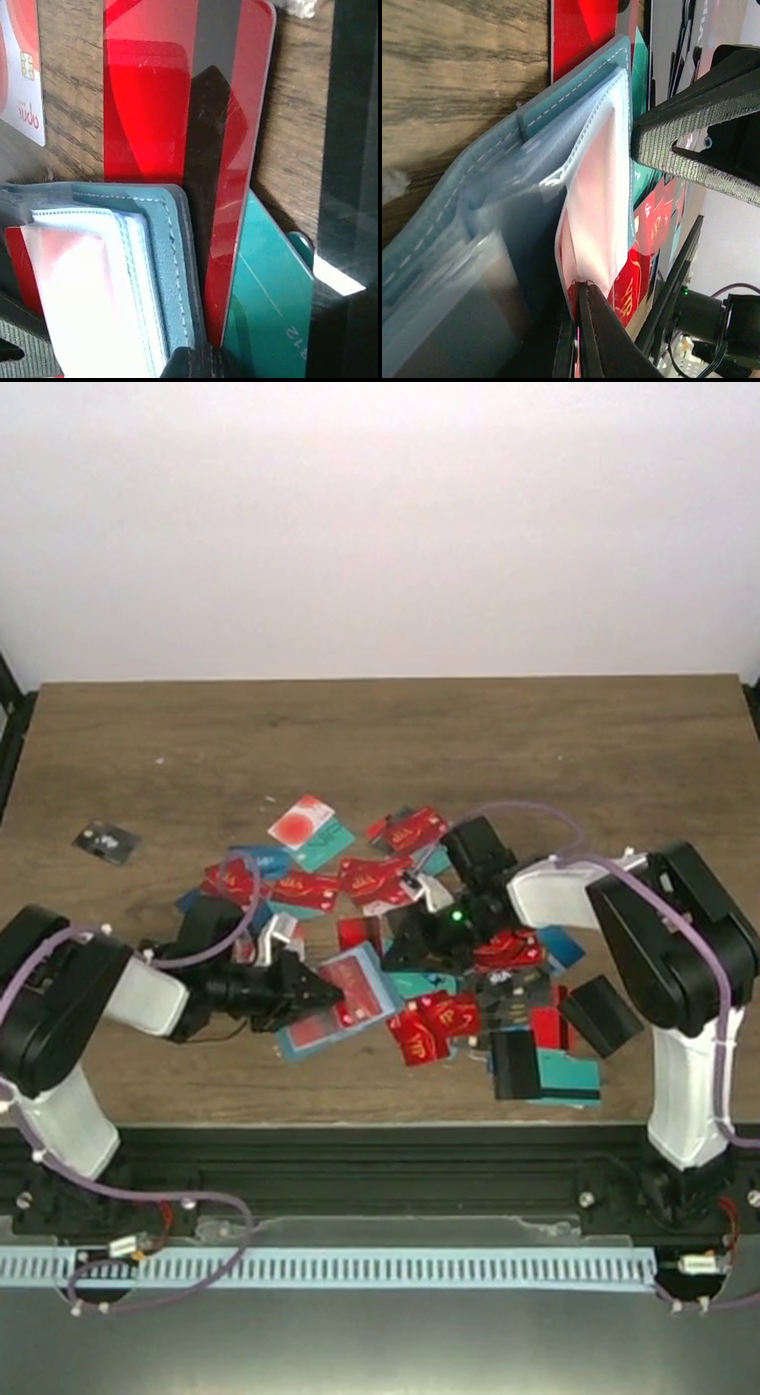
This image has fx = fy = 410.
does the tool need to go right to center on the red card near 155,98
Write 1 for yes and 0 for no.
Answer: 0
To aim straight at the red card near 155,98, how far up or down in the gripper frame should the gripper travel?
Answer: up by 58 mm
How far does the hand have to reach forward to get level with the red card near 155,98?
Answer: 23 mm
As seen by the hand camera, should the hand move up or down to line up on the teal card near 265,318?
Answer: up
Lateral shift needed to align the end effector with the teal card near 265,318?
Answer: right by 12 mm
